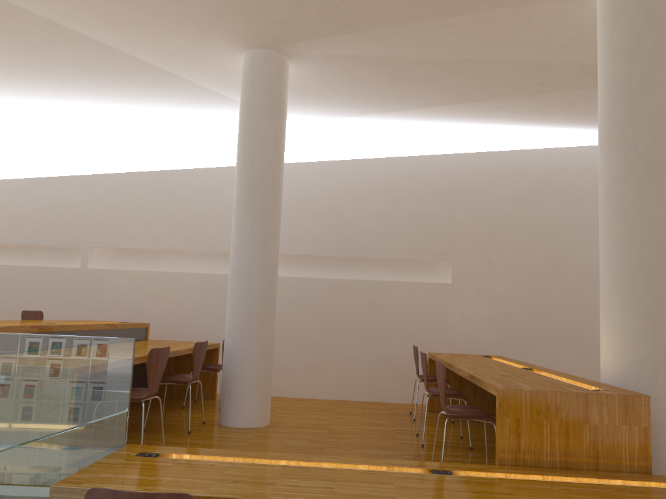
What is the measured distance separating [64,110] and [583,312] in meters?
6.53

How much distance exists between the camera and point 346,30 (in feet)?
15.3

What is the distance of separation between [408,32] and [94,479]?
3.83 metres

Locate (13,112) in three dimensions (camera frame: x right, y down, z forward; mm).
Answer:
(-3894, -1679, 7040)

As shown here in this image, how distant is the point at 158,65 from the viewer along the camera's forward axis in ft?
18.8

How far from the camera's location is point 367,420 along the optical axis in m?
5.35

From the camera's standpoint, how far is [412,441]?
14.7ft

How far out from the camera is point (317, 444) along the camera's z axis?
423 cm

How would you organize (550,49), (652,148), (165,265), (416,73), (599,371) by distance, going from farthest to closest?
(165,265), (599,371), (416,73), (550,49), (652,148)

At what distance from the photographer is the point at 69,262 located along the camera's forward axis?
7136 millimetres

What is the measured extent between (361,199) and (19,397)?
4.50 meters

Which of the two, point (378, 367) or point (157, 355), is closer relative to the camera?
point (157, 355)

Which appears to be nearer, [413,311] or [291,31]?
[291,31]

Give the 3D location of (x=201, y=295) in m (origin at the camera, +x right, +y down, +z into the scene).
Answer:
(-1.55, 0.55, 6.78)

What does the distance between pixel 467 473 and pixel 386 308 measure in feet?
12.9

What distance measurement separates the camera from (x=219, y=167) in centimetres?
696

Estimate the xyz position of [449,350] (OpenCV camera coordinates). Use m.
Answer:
(1.32, 1.15, 6.56)

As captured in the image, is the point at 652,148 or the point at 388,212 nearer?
the point at 652,148

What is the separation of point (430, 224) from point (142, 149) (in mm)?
3667

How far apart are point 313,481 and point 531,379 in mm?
1658

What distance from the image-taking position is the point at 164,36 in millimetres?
5081

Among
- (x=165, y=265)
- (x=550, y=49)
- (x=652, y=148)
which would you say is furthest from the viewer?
(x=165, y=265)

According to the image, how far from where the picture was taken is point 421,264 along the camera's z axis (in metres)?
6.92
